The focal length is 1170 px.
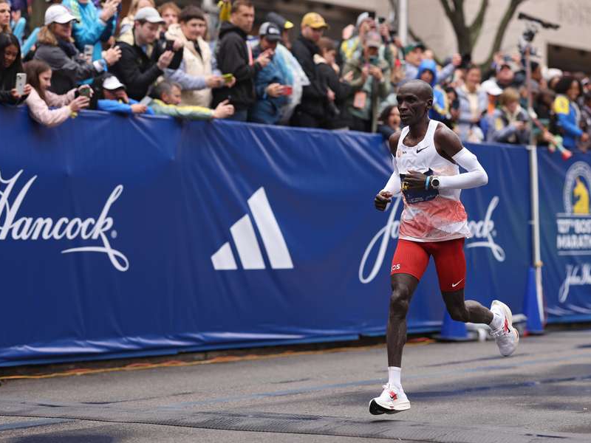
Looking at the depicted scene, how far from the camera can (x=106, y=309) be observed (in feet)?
35.1

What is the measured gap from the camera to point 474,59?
2889cm

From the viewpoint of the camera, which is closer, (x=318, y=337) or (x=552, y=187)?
(x=318, y=337)

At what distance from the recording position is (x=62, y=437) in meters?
6.62

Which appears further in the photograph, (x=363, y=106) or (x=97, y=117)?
(x=363, y=106)

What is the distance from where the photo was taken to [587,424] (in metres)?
7.03

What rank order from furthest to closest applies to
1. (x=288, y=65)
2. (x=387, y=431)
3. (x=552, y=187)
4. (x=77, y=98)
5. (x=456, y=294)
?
(x=552, y=187) > (x=288, y=65) > (x=77, y=98) > (x=456, y=294) > (x=387, y=431)

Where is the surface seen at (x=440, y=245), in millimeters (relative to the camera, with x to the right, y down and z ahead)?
(981, 162, 7910)

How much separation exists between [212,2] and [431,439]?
41.5ft

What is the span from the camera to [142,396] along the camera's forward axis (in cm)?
873

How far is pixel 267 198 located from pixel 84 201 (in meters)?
2.32

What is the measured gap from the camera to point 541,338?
14.7 metres

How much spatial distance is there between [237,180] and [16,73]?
2.73m

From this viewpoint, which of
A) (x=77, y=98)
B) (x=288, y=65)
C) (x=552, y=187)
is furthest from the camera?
(x=552, y=187)

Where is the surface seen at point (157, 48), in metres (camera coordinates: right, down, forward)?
(-1.36, -1.71, 11.56)

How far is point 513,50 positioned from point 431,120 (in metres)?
22.2

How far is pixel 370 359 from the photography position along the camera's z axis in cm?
1177

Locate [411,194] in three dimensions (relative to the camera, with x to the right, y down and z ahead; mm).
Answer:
(771, -180, 7809)

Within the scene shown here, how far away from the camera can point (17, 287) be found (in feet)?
32.8

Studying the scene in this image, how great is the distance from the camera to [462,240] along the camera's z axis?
7.99 m

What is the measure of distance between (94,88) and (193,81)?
1.14 m

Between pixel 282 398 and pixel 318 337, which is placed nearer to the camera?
pixel 282 398

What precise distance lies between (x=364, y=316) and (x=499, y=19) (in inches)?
698
